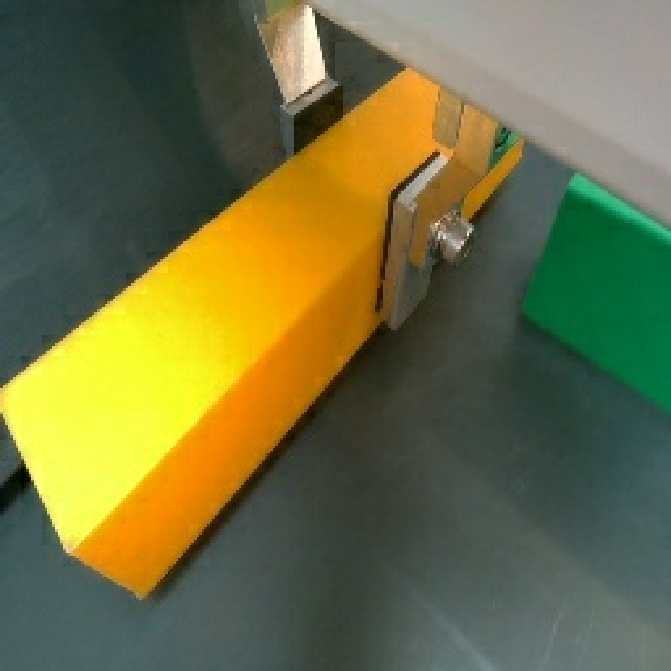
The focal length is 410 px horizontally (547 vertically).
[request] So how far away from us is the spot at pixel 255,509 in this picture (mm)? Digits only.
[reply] 126
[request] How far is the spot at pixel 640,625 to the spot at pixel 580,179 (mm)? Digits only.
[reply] 96
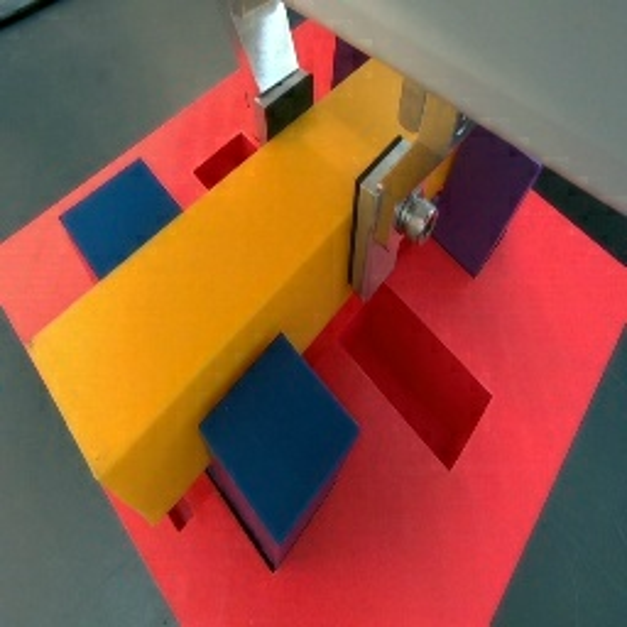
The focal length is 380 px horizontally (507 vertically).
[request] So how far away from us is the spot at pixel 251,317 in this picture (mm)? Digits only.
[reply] 97
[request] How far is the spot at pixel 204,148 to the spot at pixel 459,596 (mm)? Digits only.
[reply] 194
